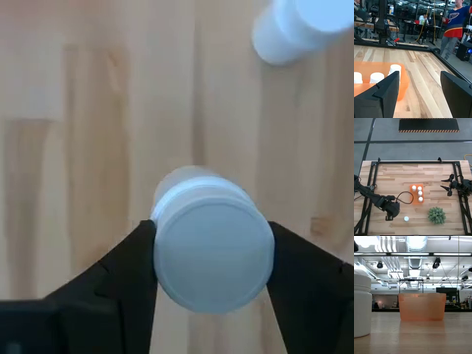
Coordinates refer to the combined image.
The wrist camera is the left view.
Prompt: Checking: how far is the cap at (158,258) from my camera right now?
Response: 3.6 inches

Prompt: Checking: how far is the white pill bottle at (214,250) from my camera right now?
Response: 3.6 inches

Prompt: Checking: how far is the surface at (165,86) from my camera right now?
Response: 8.6 inches

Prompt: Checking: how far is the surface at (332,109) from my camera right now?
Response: 8.9 inches

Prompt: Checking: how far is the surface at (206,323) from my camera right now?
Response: 9.8 inches

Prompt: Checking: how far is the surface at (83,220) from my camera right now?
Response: 9.1 inches

